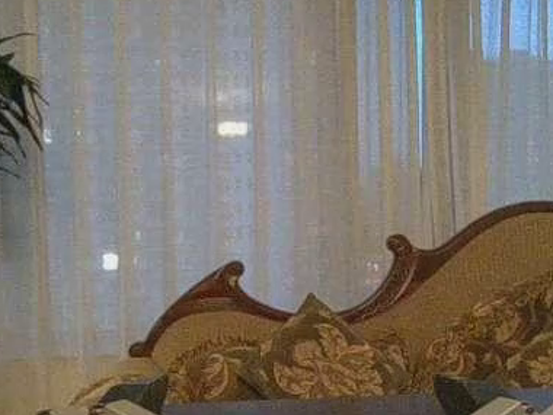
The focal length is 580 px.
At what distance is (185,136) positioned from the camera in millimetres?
2523

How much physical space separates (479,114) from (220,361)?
1771 mm

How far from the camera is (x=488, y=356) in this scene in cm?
164.3

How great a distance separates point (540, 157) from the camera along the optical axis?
2.705 metres

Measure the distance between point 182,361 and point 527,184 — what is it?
1.887 meters

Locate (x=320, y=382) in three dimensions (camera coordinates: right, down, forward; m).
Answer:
(0.118, 0.463, 1.492)

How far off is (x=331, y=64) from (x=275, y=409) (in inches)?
85.76

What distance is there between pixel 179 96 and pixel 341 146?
739 millimetres

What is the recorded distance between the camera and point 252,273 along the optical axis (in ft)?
8.261

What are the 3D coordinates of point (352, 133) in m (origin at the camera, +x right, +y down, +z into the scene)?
(0.340, -0.328, 2.600)

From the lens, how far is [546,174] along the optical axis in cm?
270.5

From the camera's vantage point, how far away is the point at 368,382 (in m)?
1.514

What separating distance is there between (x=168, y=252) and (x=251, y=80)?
83.3 cm

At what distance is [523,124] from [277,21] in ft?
4.026

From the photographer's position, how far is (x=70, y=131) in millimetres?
2471

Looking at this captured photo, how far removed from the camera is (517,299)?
1.723 metres

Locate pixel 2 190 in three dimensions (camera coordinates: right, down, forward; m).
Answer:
(-1.157, -0.072, 2.418)

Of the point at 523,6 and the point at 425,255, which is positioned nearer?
the point at 425,255

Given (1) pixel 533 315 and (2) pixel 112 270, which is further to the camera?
(2) pixel 112 270

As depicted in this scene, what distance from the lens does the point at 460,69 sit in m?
2.678

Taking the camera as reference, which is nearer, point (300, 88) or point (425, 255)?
point (425, 255)
